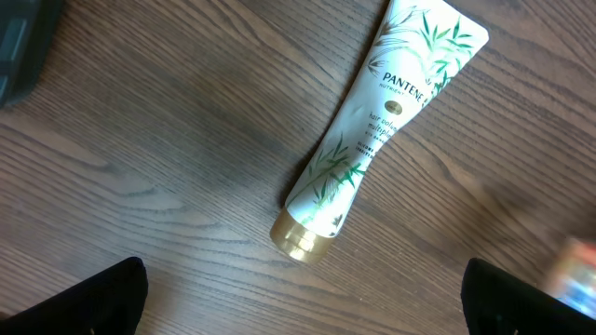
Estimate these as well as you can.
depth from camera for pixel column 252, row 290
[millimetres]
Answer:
297 millimetres
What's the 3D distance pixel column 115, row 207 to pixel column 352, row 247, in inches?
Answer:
8.5 inches
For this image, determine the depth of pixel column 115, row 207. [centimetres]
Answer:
26.0 centimetres
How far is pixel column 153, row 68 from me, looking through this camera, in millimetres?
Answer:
225 millimetres
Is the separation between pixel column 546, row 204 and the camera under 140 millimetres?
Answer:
No
